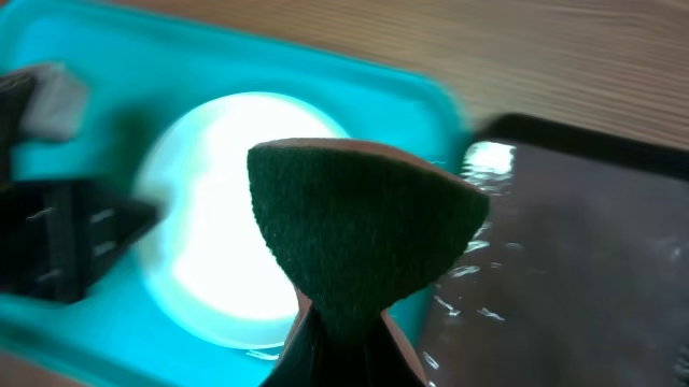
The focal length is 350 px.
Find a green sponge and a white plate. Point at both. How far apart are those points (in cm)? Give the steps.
Green sponge: pixel (369, 218), depth ≈ 6.4 cm
White plate: pixel (219, 285), depth ≈ 27.8 cm
Offset across the image ≈ 12.4 cm
Depth offset = 27.8 − 6.4 = 21.4 cm
Distance = √(offset across the image² + depth offset²) = √(12.4² + 21.4²) = 24.7 cm
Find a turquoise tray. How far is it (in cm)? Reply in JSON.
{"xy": [158, 63], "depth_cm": 29.1}
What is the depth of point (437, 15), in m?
0.258
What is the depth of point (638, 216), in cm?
23.3
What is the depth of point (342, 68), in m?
0.260
